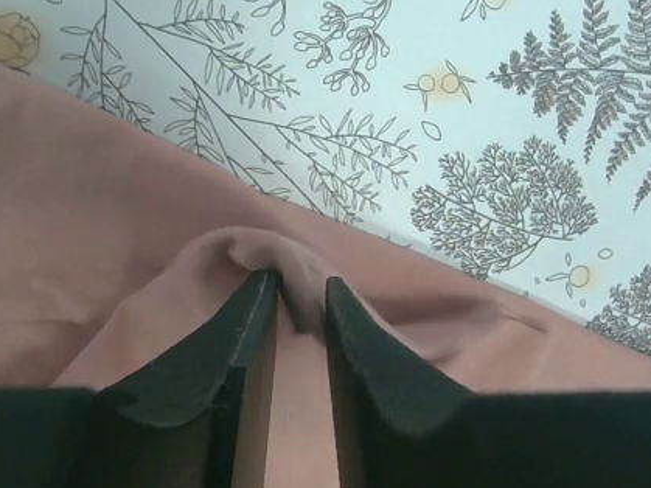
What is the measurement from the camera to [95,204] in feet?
0.621

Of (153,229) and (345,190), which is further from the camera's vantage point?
(345,190)

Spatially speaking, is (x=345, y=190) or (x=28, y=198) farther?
(x=345, y=190)

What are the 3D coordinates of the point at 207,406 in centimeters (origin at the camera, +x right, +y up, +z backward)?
(-1.4, -1.9, -7.1)

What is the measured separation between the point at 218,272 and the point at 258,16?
0.276 ft

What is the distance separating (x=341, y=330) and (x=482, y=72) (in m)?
0.142

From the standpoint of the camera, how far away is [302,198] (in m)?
0.214

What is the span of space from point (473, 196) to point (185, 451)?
0.621 feet

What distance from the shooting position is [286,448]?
0.227 metres

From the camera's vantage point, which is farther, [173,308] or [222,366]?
[173,308]

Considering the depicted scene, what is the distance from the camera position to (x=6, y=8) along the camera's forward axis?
178 mm

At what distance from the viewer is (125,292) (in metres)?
0.198

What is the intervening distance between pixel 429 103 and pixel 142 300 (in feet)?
0.389

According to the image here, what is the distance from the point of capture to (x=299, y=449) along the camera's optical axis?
23.1 centimetres

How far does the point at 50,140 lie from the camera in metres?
0.180

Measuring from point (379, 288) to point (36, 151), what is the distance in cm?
12.3

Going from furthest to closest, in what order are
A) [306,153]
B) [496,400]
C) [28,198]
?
[306,153] → [28,198] → [496,400]

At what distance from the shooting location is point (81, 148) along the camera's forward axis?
0.183 meters

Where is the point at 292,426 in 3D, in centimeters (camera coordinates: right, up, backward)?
(-1.2, -6.7, -22.7)

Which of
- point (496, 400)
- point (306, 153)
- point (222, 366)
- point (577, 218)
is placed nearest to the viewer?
point (496, 400)

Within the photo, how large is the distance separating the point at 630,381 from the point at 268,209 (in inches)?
6.75

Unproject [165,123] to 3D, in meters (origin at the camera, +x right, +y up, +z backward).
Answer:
(-0.053, 0.040, -0.197)

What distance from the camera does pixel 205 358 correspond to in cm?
9.2
